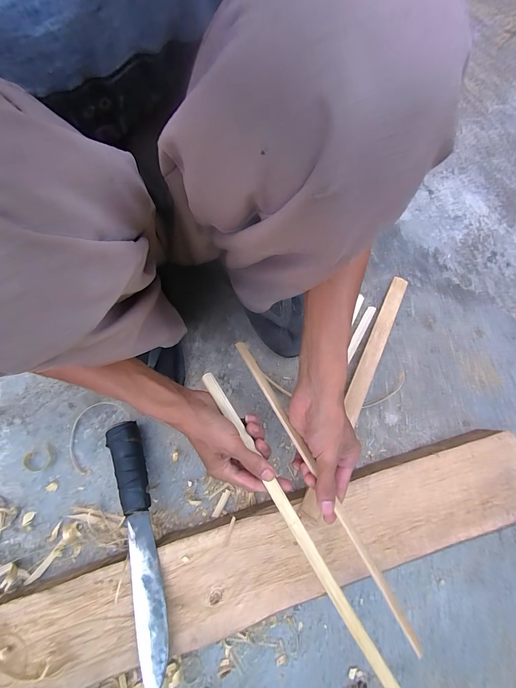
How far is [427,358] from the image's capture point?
1.726 ft

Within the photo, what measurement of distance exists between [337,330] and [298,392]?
80 millimetres

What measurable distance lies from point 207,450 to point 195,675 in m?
0.330

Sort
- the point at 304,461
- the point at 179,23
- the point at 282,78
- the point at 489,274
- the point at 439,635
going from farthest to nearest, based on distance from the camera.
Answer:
1. the point at 489,274
2. the point at 439,635
3. the point at 304,461
4. the point at 179,23
5. the point at 282,78

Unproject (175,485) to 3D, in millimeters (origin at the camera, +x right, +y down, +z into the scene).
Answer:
(-127, 217, 465)

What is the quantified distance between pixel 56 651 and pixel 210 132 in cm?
56.2

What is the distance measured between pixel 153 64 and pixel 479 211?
659 millimetres

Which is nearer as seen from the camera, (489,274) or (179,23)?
(179,23)

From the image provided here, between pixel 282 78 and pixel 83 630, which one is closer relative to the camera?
pixel 282 78

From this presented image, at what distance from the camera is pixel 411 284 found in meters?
0.566

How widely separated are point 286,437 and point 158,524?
0.230m

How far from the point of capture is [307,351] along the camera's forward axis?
1.096ft

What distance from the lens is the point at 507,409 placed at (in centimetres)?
50.4

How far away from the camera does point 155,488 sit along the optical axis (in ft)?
1.523

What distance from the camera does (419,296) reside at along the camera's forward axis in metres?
0.558

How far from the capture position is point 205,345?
0.528 metres

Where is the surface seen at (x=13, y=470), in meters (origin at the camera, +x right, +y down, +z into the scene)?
(-0.385, 0.199, 0.477)

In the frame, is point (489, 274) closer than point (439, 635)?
No

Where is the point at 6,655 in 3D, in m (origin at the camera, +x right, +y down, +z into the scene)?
(-0.297, 0.367, 0.357)

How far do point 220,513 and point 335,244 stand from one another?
43.4 centimetres

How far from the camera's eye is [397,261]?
0.576 m

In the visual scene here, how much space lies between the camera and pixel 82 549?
17.31 inches

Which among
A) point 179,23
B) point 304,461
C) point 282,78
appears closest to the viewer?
point 282,78
